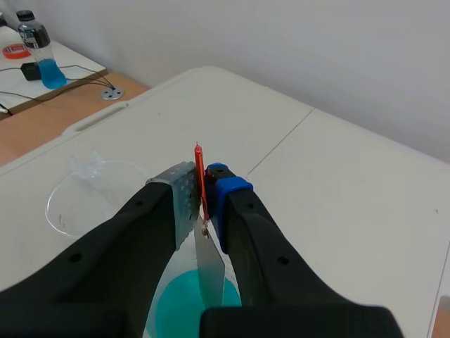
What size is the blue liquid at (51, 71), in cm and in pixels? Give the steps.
True size ≈ 9.1 cm
Edges: (47, 59), (56, 88)
Apparent size = sqrt((56 - 47)^2 + (88 - 59)^2) = 30 px
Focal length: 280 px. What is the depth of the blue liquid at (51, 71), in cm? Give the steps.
Depth = focal length * true size / apparent size = 280 * 9.1 / 30 = 84.9 cm
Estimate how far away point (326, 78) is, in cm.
55.5
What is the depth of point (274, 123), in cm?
49.3
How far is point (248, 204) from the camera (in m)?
0.092
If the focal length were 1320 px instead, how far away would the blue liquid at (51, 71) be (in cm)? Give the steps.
Depth = focal length * true size / apparent size = 1320 * 9.1 / 30 = 400.4 cm
